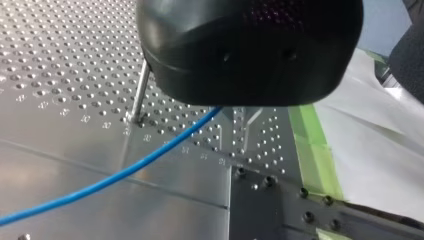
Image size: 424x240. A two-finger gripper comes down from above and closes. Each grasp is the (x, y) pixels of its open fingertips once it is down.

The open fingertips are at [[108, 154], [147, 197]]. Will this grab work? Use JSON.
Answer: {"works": true}

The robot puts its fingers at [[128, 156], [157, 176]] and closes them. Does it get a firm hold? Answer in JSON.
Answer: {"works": true}

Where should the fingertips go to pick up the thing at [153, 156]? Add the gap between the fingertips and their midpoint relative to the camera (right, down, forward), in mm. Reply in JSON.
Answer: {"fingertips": [[115, 164], [134, 189]], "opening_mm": 29, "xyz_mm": [-76, 40, 255]}

